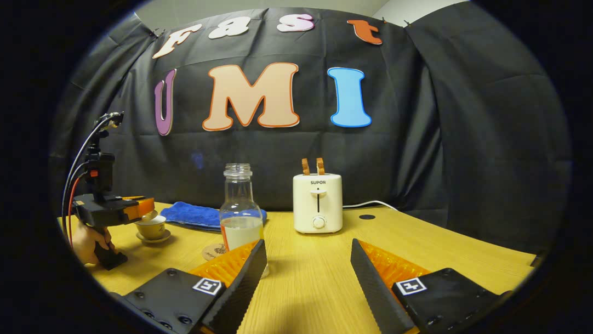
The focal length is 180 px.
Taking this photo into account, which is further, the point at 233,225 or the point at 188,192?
the point at 188,192

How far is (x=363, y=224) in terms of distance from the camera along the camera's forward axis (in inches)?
19.15

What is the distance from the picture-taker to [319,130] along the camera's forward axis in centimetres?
64.9

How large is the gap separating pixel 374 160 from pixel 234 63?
2.515 ft

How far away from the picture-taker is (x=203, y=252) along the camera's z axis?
292 millimetres

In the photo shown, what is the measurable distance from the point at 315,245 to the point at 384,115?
0.617 metres

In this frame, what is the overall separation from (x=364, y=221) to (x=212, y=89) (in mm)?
817

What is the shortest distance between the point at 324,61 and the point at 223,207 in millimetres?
750

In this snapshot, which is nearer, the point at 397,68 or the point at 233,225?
the point at 233,225

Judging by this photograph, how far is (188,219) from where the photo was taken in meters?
0.415

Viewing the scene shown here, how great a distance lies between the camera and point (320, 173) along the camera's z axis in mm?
520

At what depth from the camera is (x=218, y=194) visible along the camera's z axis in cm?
67.5

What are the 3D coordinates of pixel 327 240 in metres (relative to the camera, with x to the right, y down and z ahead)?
(0.073, 0.205, 0.391)

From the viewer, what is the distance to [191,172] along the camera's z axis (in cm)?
65.9

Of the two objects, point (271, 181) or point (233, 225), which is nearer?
point (233, 225)

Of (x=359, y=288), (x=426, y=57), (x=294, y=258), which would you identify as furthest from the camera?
(x=426, y=57)

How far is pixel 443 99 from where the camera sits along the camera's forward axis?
54.8 centimetres

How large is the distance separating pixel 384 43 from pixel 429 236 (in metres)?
1.047

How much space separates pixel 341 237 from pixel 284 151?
399 millimetres

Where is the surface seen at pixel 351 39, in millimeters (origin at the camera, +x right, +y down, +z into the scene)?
(260, -745, 644)

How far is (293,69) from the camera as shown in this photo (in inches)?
24.67

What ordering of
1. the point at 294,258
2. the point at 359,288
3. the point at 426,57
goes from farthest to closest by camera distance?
the point at 426,57 → the point at 294,258 → the point at 359,288

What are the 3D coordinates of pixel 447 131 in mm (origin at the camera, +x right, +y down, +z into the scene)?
(665, -183, 550)
